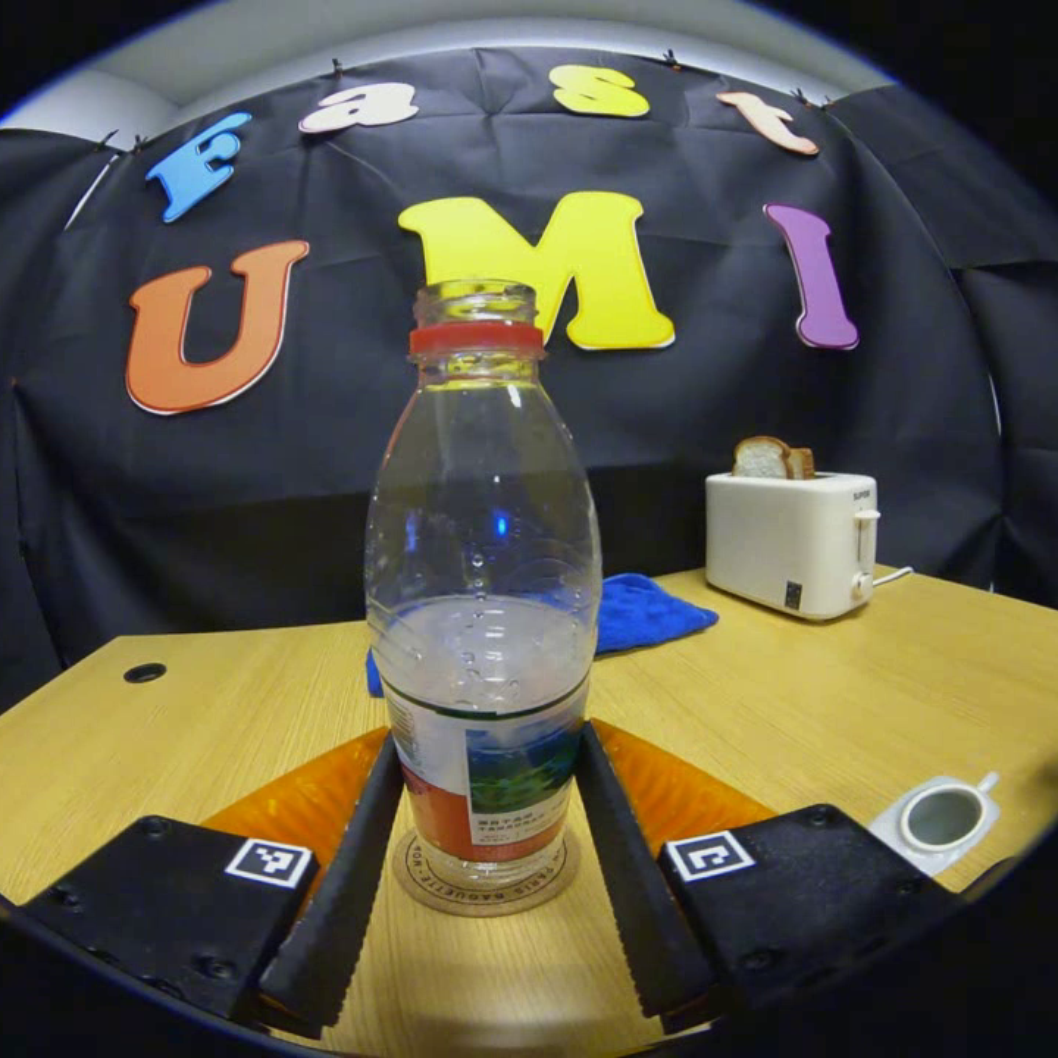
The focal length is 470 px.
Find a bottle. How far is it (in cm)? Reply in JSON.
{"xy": [479, 523], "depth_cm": 8.9}
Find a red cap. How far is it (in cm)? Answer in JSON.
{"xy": [468, 332], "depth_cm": 8.5}
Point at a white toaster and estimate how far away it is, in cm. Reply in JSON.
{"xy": [786, 526], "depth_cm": 39.6}
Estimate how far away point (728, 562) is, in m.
0.492
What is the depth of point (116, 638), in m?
0.499
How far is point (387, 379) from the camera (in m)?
0.511
